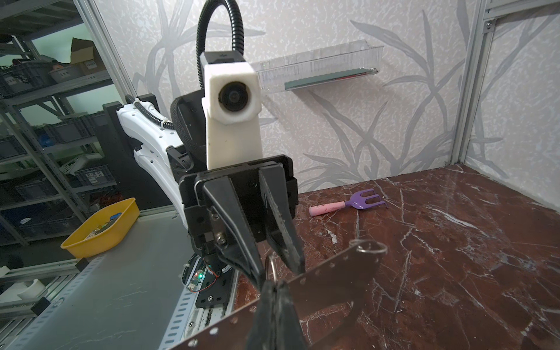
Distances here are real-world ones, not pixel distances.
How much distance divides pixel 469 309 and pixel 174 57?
856 mm

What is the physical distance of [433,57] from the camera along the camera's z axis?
1.884 ft

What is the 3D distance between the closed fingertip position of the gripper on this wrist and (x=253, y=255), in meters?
0.02

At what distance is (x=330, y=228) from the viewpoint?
0.52m

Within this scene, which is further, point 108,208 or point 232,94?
point 108,208

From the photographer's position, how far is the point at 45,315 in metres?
0.48

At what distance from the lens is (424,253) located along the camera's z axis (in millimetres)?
406

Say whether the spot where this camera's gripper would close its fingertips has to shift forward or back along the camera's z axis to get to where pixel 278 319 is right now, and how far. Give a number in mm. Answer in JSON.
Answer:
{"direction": "back", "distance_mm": 26}

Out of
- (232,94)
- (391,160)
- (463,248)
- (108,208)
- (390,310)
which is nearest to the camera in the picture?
(232,94)

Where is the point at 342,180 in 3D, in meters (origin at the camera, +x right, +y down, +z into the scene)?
(0.265, 0.015, 0.747)

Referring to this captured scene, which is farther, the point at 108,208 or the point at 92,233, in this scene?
the point at 108,208

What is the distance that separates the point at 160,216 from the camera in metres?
0.77

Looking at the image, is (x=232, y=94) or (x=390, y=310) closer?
(x=232, y=94)

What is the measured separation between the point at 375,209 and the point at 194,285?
0.50m

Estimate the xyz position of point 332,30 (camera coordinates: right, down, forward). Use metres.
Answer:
(0.167, -0.385, 0.555)

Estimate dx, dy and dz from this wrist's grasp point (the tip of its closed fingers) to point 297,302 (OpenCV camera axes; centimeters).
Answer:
(1.5, 1.6, 1.7)

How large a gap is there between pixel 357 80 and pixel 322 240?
1.516 feet

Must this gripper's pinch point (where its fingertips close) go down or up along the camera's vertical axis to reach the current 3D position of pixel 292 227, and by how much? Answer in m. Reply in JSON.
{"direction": "up", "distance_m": 0.021}

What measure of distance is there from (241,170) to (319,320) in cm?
32.1

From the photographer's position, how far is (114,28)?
56.9 centimetres

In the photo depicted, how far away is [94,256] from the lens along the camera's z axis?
642mm

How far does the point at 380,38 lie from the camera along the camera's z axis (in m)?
0.56

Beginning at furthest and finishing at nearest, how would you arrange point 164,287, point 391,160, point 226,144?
point 391,160 → point 164,287 → point 226,144

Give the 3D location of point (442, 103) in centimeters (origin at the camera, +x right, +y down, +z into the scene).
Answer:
(53.6, -21.6, 62.4)

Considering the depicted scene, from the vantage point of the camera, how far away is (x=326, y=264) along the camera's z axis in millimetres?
114

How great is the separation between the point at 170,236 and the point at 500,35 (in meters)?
1.06

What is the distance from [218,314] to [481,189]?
2.353 ft
